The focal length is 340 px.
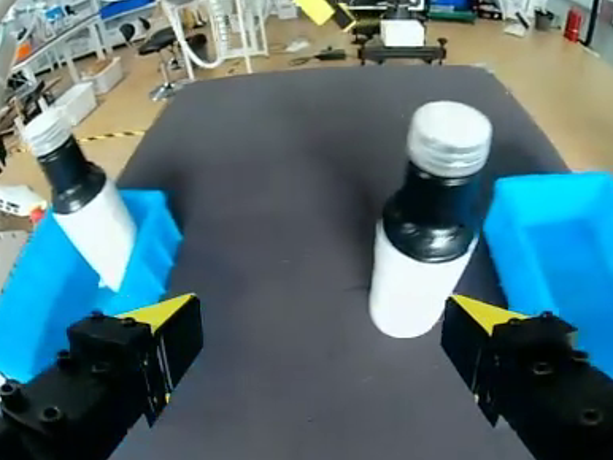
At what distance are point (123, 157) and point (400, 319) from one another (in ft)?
6.617

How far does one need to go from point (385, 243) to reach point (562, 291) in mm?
230

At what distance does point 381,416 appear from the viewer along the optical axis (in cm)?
23.7

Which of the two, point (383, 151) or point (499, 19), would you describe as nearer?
point (383, 151)

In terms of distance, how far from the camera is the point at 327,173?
1.382ft

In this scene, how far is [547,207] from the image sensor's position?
0.993ft

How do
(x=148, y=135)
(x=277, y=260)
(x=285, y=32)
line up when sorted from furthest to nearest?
(x=285, y=32) → (x=148, y=135) → (x=277, y=260)

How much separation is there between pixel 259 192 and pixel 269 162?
5.7 centimetres

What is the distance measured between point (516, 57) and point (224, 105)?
297.6 centimetres

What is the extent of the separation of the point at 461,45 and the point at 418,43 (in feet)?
2.698

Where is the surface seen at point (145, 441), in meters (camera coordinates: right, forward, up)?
(-0.146, 0.231, -0.193)

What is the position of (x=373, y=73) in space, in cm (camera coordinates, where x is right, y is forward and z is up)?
(12.8, 59.2, 30.2)

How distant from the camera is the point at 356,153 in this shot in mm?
441

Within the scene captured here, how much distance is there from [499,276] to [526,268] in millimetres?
63

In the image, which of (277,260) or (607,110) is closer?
(277,260)

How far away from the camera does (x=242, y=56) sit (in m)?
2.597

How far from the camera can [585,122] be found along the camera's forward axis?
5.411 ft

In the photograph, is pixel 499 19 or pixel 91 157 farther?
pixel 499 19

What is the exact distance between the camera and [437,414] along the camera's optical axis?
0.753 ft

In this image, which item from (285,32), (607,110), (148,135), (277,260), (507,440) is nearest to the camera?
(507,440)

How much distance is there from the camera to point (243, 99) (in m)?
0.568

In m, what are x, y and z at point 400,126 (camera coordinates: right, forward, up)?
(0.141, 0.473, 0.155)

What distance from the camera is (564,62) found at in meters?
2.225
